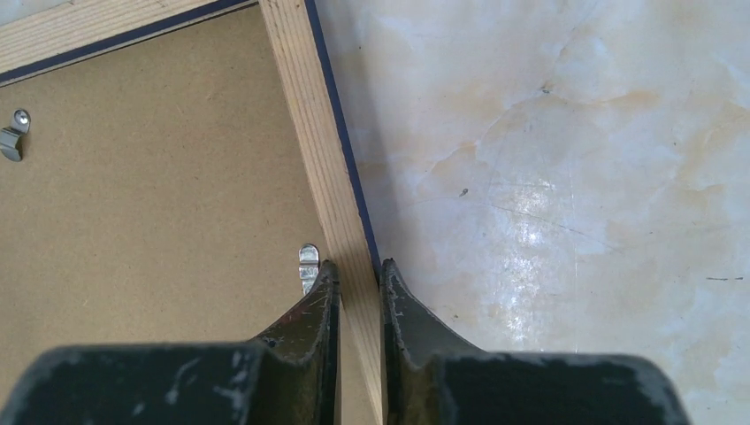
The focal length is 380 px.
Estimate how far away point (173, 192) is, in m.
0.155
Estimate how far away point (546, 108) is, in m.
0.138
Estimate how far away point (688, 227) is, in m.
0.142
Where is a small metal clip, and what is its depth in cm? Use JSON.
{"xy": [11, 133], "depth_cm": 15.5}
